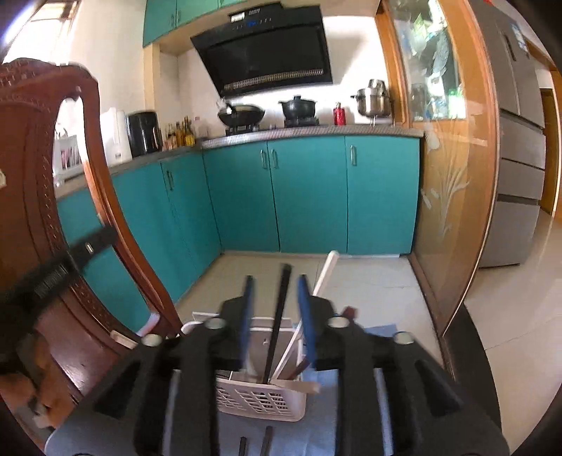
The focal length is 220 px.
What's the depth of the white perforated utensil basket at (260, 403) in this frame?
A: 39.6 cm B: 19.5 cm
B

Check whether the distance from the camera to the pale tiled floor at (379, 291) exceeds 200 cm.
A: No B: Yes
A

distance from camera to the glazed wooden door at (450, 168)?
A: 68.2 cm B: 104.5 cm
A

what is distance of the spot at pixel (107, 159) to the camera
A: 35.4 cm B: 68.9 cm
B

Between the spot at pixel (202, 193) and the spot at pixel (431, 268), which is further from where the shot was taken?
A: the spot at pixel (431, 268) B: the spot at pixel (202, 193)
B

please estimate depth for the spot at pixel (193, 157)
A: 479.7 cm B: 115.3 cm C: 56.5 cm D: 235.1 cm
B

